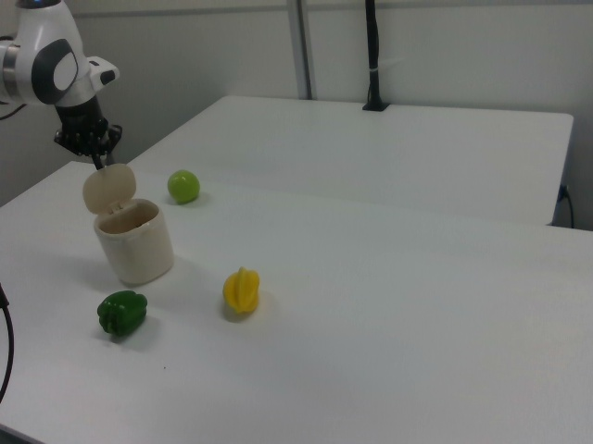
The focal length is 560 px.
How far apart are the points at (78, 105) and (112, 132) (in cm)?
9.2
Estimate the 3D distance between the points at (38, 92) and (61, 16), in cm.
13.5
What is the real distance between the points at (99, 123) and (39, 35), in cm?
22.7
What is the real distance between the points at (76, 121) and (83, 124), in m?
0.014
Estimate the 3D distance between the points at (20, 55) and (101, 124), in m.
0.236
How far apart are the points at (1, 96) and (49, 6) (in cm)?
15.9
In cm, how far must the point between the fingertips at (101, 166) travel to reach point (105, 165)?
1.7
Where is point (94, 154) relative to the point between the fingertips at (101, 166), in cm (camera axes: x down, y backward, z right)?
-2.3, 3.1, -0.2
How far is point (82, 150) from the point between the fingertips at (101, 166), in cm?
5.8
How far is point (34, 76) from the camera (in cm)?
84.6
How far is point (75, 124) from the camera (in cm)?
103.0
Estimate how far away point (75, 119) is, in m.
1.022
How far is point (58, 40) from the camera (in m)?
0.891
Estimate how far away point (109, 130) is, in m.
1.088
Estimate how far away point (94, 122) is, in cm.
104.5
